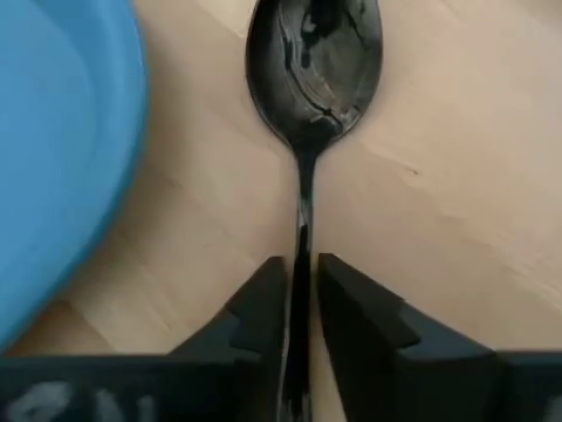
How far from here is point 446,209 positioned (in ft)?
0.334

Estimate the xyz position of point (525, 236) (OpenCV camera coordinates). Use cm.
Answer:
(6.5, 0.7, 10.1)

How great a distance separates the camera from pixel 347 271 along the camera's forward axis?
95 millimetres

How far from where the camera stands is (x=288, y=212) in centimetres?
10.1

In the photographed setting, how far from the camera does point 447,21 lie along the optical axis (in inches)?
4.20

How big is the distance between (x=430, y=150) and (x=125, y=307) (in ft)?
0.302

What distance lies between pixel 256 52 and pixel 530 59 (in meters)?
0.076

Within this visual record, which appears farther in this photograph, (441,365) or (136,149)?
(136,149)

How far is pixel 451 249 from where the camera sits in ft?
0.331

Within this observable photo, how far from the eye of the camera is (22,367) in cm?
3.3

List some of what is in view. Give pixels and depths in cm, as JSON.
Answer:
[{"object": "dark spoon", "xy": [315, 53], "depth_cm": 9.6}]

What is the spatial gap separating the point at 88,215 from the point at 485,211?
0.099 m

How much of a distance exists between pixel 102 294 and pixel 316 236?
2.33 inches

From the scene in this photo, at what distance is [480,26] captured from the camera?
10.7cm

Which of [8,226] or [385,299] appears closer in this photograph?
[385,299]

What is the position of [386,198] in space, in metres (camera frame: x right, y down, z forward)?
(0.028, -0.003, 0.101)

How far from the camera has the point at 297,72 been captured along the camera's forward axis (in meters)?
0.096

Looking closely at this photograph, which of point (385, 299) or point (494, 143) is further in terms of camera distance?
point (494, 143)
